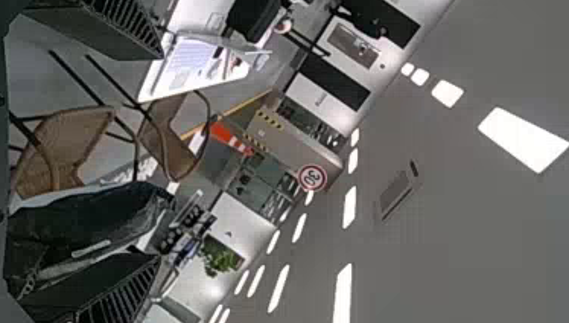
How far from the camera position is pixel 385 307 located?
2.923 m

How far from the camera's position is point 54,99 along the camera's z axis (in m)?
1.780

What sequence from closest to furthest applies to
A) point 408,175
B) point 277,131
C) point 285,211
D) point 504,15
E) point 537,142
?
point 537,142
point 408,175
point 504,15
point 277,131
point 285,211

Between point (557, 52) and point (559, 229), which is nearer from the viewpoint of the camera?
point (559, 229)

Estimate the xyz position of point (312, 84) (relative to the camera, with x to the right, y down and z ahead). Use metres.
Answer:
(0.861, -2.368, 10.103)

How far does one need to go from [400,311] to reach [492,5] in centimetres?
544.2

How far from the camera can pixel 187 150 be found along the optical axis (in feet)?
7.769

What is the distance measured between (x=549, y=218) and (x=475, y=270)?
1.846 ft

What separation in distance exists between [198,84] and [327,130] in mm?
8983

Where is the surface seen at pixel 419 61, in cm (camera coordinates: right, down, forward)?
(325.8, -242.0, 791.2)

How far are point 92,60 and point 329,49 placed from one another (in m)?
8.729

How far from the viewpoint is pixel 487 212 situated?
2.453m

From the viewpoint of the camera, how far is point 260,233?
10.858 m

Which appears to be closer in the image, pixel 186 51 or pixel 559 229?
pixel 186 51

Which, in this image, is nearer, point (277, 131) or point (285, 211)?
point (277, 131)

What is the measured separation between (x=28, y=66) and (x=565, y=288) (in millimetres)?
2771

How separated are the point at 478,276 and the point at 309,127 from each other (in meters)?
8.373

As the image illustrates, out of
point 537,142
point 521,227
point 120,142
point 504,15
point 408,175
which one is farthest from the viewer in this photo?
point 504,15

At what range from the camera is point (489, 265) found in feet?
6.965

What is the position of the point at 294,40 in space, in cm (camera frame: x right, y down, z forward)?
(13.4, -165.7, 447.6)

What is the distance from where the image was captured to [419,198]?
362.5 cm

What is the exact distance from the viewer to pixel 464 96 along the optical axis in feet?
13.809

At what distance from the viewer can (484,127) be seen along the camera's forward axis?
3.213m
